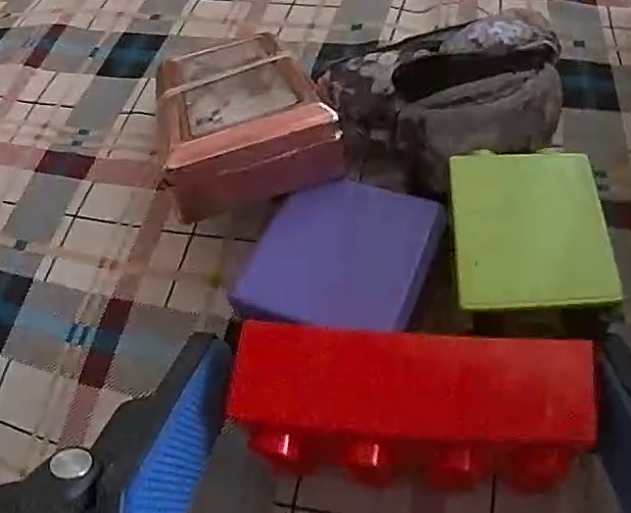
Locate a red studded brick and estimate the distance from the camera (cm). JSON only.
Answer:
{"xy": [411, 392], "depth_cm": 9.6}

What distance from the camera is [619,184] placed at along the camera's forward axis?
15.1 cm

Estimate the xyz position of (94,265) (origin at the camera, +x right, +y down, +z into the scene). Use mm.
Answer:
(-62, 4, 161)

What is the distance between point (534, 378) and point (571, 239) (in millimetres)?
31

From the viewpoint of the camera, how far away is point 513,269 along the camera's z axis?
4.25 inches

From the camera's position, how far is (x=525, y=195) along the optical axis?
11.6 cm

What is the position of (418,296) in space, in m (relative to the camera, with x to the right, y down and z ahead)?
(0.022, 0.009, 0.125)

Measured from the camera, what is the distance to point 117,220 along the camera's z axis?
0.554 ft

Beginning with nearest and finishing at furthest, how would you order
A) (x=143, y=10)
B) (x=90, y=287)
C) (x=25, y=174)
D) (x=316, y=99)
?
(x=316, y=99) < (x=90, y=287) < (x=25, y=174) < (x=143, y=10)

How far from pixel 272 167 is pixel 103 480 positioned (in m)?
0.079

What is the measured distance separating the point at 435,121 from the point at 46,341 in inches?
4.53

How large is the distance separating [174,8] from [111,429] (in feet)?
0.602

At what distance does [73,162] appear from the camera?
183 mm

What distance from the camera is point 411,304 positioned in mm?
122

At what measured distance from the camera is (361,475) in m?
0.100

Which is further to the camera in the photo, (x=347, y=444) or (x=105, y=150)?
(x=105, y=150)

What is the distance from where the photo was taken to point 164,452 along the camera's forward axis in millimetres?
87

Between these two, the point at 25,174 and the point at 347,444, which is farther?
the point at 25,174
